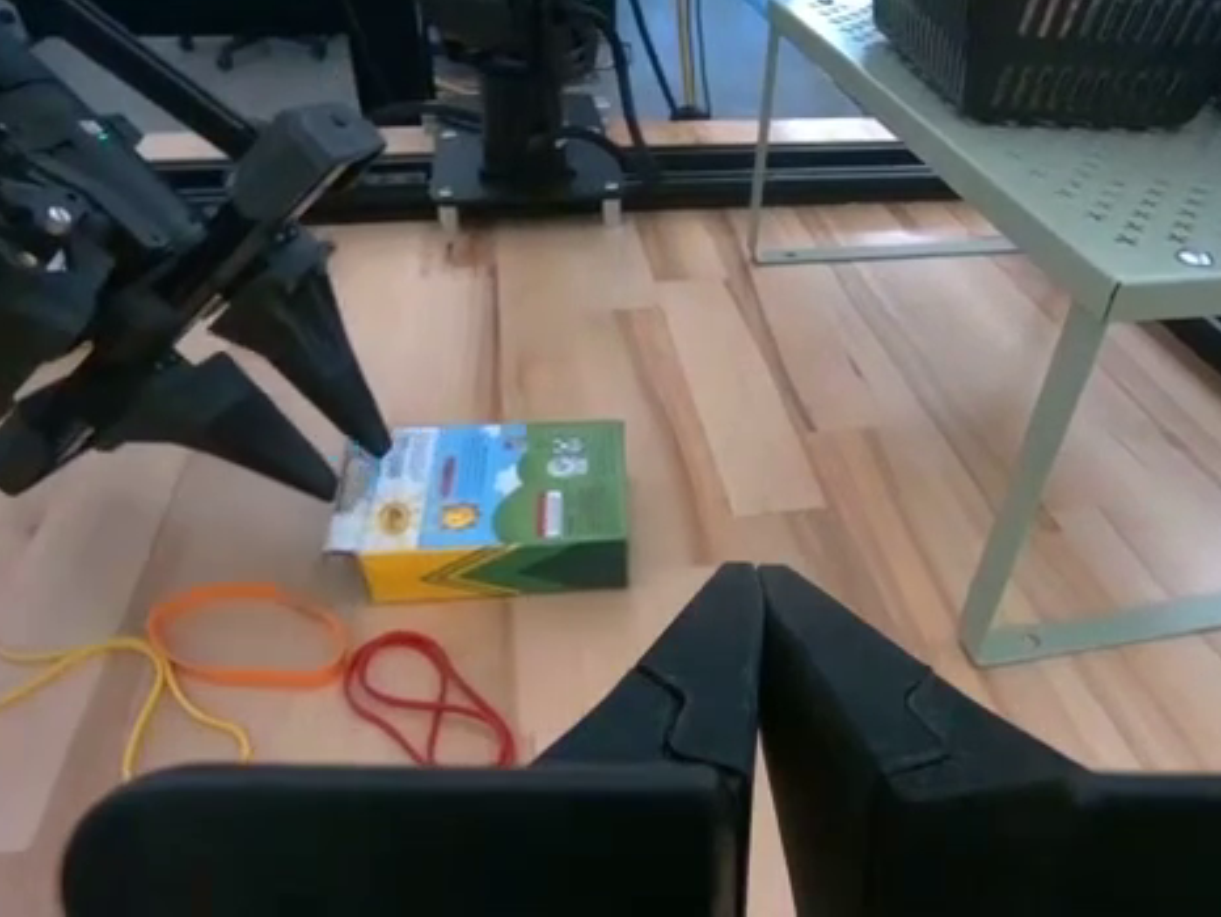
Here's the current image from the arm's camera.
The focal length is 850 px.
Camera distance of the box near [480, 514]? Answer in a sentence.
The photo places the box near [480, 514] at a depth of 31.3 centimeters.

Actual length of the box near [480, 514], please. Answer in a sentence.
The longest side of the box near [480, 514] is approximately 10.6 centimeters.

